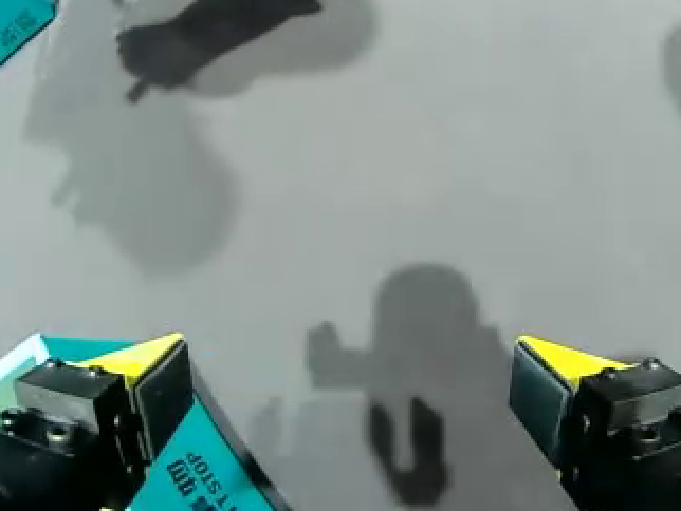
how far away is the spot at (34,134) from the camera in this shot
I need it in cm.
36.3 cm
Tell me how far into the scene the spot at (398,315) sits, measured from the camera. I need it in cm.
30.3 cm
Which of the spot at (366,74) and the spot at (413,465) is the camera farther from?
the spot at (366,74)
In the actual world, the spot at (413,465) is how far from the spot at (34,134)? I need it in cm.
44.7 cm
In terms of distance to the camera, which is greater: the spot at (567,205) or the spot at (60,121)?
the spot at (60,121)
